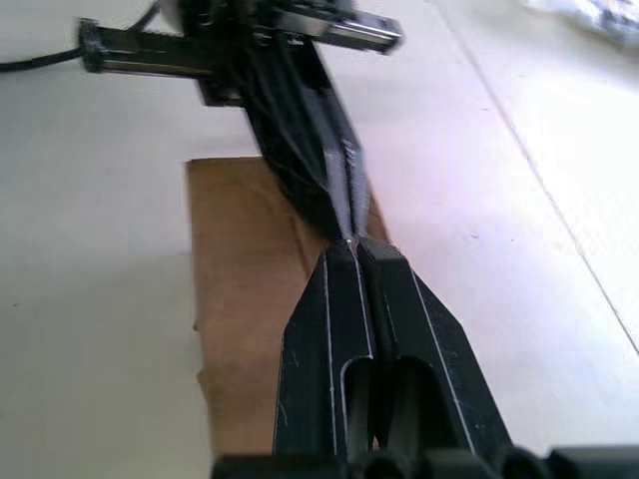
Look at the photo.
Can you tell how far the box seen at (241,300) is from the camera? Measured from the camera, the box seen at (241,300) is 0.111 m away.
Work out how far the spot at (173,55) is from the camera's viewpoint. The camera is separated from the spot at (173,55) by 0.126 m.
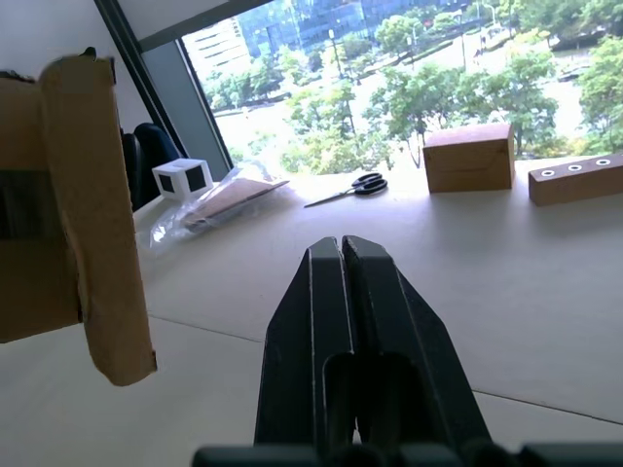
Can you tell how far the neat brown cube seen at (468,158) is from the camera? Measured from the camera, the neat brown cube seen at (468,158) is 0.441 m away.
Work out how far the spot at (536,424) is from the camera's viewpoint. The camera is separated from the spot at (536,424) by 0.211 m.
